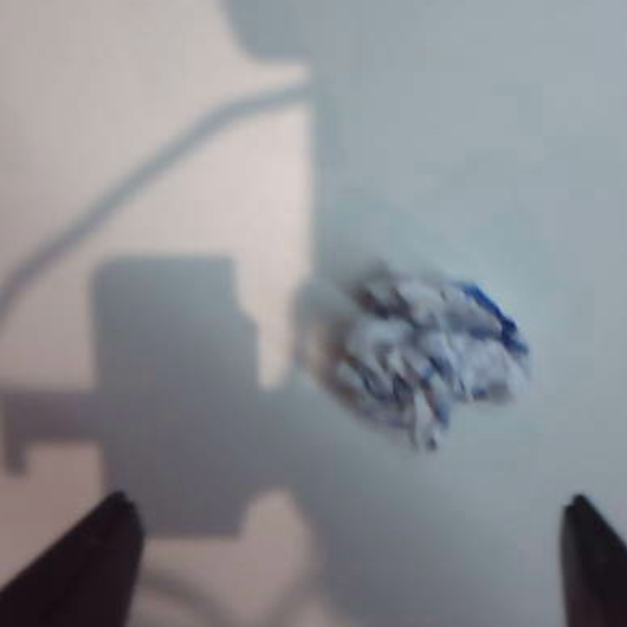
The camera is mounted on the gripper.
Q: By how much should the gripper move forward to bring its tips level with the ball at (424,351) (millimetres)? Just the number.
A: 53
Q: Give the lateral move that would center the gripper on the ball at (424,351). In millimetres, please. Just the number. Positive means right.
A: 8
